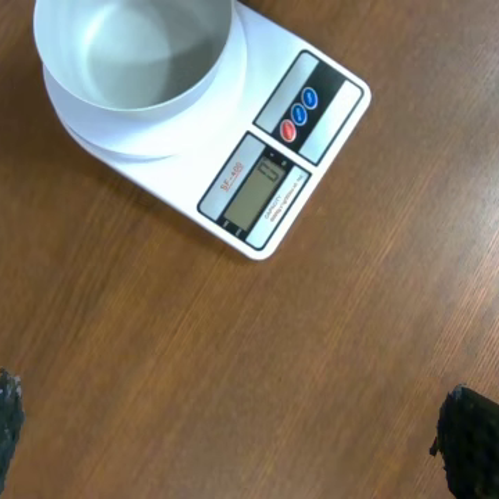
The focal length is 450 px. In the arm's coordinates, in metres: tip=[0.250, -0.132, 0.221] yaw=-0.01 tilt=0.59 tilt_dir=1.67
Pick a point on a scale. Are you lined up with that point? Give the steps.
Scale: pixel (232, 160)
Going straight down, the gripper lands at: (257, 337)
Error right in the picture ≈ -0.018 m
Error up in the picture ≈ 0.125 m
Picture right, in the arm's axes = (cos(yaw), sin(yaw)) = (cos(-0.01), sin(-0.01)) = (1.000, -0.010)
Picture up, in the arm's axes = (-sin(yaw), cos(yaw)) = (0.010, 1.000)
Move = error right × picture right + error up × picture up = -0.018 × (1.000, -0.010) + 0.125 × (0.010, 1.000) = (-0.017, 0.125) m
Goal = tip + move = (0.250, -0.132) + (-0.017, 0.125) = (0.233, -0.007) m
Length of the move = √((-0.017)² + 0.125²) = 0.126 m
Lined up (within 0.02 m)? 0.126 ≥ 0.02, so no
